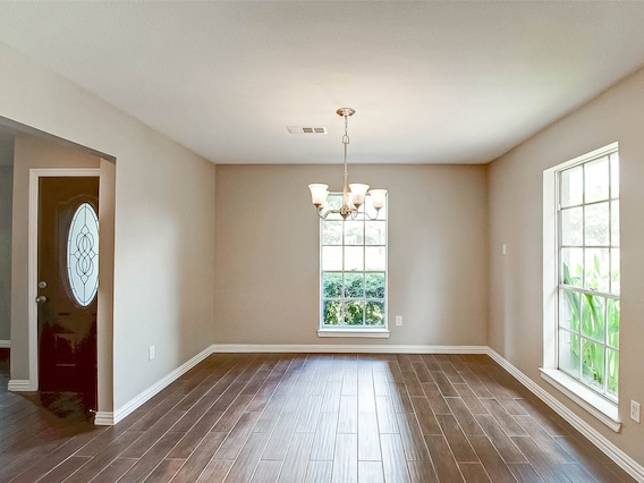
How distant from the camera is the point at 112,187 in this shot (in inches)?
123

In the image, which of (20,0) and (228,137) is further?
(228,137)

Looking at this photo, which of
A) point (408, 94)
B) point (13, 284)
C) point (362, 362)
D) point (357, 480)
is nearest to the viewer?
point (357, 480)

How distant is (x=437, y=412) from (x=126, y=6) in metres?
3.41

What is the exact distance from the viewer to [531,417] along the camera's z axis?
119 inches

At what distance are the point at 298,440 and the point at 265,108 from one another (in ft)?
8.19

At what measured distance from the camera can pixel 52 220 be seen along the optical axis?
3.73 metres

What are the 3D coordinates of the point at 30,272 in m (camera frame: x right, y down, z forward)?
(-2.76, 0.29, 3.68)

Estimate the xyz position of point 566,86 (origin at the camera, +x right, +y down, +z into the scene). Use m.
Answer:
(1.63, -1.03, 2.47)

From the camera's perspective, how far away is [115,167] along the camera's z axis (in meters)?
3.10

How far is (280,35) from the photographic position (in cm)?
193

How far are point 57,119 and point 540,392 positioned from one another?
4406 mm

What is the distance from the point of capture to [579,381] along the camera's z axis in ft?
10.1

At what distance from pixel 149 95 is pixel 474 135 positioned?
2.85 m

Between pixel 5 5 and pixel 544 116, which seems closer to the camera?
pixel 5 5

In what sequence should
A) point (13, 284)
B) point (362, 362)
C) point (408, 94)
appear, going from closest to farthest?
point (408, 94), point (13, 284), point (362, 362)

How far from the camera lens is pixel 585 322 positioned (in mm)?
3017

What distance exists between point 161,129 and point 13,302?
2.17 meters

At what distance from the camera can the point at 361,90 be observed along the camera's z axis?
8.51 feet

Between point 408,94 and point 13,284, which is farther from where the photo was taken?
point 13,284

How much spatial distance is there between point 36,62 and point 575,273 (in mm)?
4163

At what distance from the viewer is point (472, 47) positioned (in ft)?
6.54

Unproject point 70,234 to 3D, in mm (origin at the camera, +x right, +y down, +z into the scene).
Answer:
(-2429, -72, 3754)
